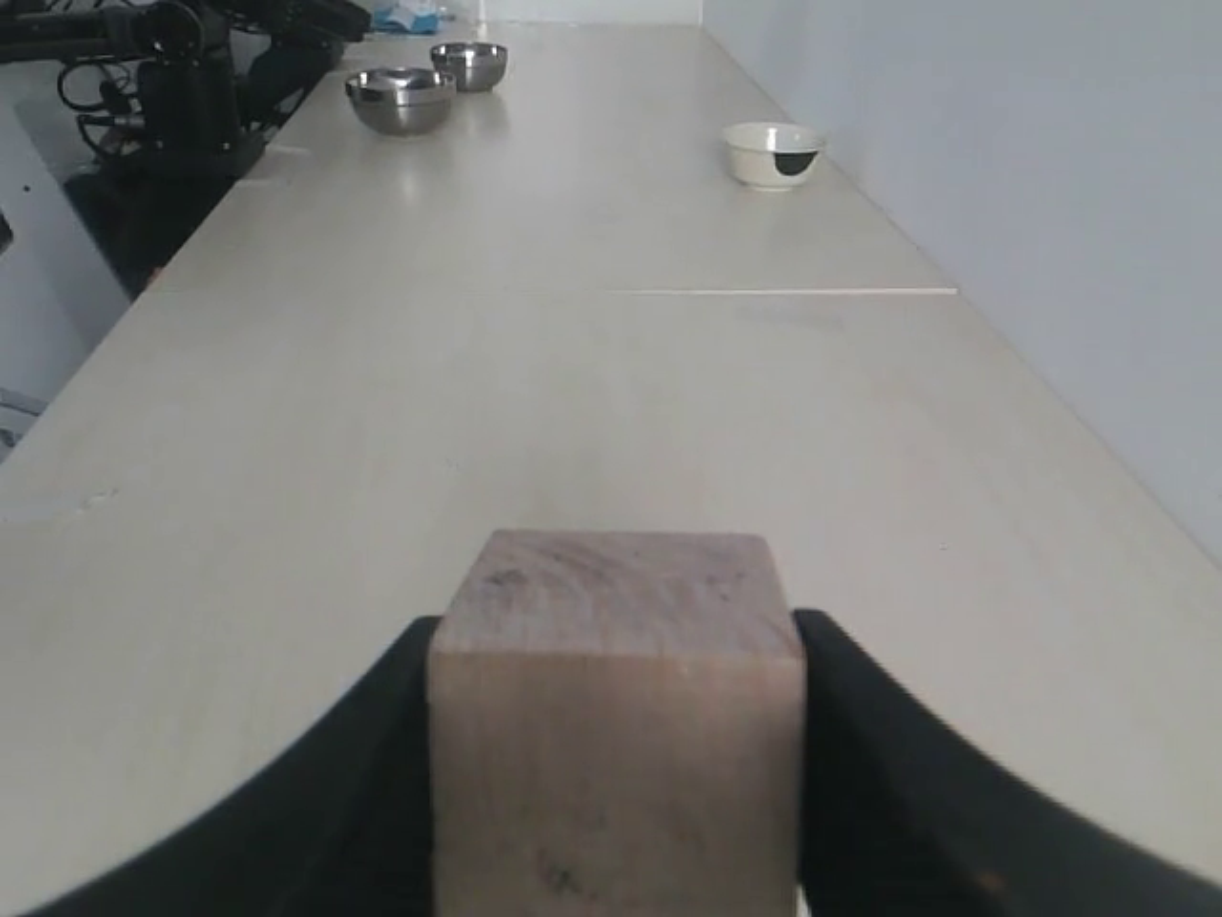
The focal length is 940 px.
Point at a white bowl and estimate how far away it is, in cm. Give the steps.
Position in the image: (774, 157)
Endpoints: (730, 156), (818, 156)
Span in pixels = 818 - 730 = 88 px
Physical span ≈ 10.0 cm
Distance = focal length * physical span / span in pixels = 940 * 10.0 / 88 = 106.8 cm
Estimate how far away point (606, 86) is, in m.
1.55
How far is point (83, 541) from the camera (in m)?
0.52
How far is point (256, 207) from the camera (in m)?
1.00
